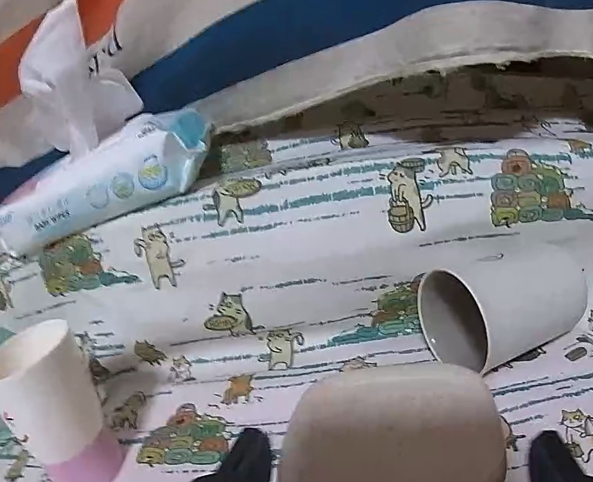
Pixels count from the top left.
Find the real distance, not the image one, between the surface at (x=558, y=278) and the surface at (x=134, y=235).
[A] 17.8 cm
[B] 59.4 cm
[C] 32.5 cm
Answer: C
What distance is the surface at (x=134, y=235) from the camera at?
[A] 11.3 cm
[B] 33.1 cm
[C] 19.3 cm
Answer: B
depth from camera for the surface at (x=218, y=289)
[A] 69.3 cm
[B] 32.8 cm
Answer: B
What distance is the surface at (x=558, y=278) from the camera at?
[A] 14.8 cm
[B] 25.9 cm
Answer: B
How far back from the lens is the surface at (x=255, y=104)?
[A] 37.9 cm
[B] 18.4 cm
Answer: A
distance the surface at (x=465, y=291) and the surface at (x=218, y=289)
[A] 37.5 cm
[B] 19.2 cm
[C] 9.8 cm
Answer: B
I want to know how far the surface at (x=465, y=291) is from the camera.
[A] 53.5 cm
[B] 30.6 cm
Answer: B
Please compute the straight-line distance between the surface at (x=255, y=104) and the surface at (x=565, y=234).
[A] 15.0 cm
[B] 41.3 cm
[C] 21.0 cm
[D] 29.4 cm
Answer: D
